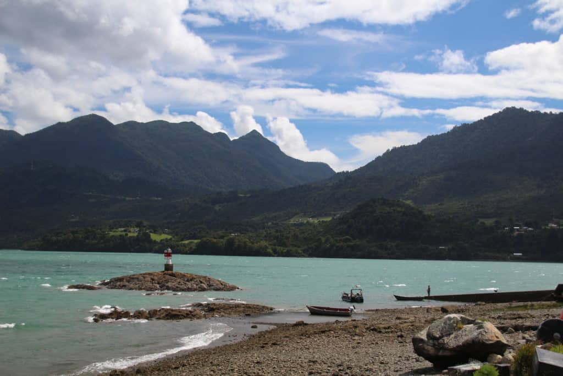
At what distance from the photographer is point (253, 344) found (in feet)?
92.1

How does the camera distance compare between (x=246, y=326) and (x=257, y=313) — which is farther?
(x=257, y=313)

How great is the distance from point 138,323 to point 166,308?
248 inches

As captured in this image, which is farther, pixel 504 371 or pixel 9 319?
pixel 9 319

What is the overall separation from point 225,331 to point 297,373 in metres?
17.1

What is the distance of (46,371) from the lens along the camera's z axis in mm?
23203

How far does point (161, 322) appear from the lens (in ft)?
127

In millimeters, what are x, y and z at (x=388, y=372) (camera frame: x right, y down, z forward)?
(3491, 6000, 16797)

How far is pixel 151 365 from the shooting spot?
78.0 feet

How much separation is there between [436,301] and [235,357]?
41.9 meters

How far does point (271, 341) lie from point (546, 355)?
63.9 ft

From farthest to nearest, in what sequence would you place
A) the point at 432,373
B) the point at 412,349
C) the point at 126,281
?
the point at 126,281, the point at 412,349, the point at 432,373

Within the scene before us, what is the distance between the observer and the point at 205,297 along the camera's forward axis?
2319 inches

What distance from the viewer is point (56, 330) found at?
3488cm

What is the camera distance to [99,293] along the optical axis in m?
59.3

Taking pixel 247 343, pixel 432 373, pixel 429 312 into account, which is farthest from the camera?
pixel 429 312

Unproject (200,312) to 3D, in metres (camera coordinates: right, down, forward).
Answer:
(-6.70, 10.38, 43.00)

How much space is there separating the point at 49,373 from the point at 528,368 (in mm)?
19691

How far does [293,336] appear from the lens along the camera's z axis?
30125mm

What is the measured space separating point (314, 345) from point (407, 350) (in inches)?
227

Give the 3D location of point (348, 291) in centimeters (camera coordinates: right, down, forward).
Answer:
(970, 1489, 7450)

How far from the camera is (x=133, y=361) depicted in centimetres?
2489

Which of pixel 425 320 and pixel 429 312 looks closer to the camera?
pixel 425 320
